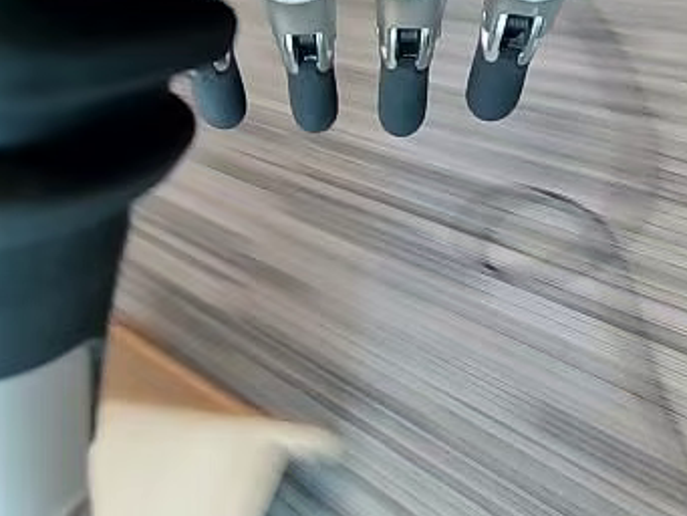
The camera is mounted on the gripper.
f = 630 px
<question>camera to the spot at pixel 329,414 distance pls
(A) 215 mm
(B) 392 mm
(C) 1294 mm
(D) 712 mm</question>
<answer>(D) 712 mm</answer>
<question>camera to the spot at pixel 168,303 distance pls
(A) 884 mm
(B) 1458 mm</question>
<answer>(A) 884 mm</answer>
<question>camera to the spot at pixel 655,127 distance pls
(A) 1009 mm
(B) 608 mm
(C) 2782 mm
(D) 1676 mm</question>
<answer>(B) 608 mm</answer>
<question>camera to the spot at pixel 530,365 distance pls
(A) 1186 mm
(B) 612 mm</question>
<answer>(B) 612 mm</answer>
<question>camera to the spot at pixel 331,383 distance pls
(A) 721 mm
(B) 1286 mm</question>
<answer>(A) 721 mm</answer>
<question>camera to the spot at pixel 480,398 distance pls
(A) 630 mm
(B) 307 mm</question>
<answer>(A) 630 mm</answer>
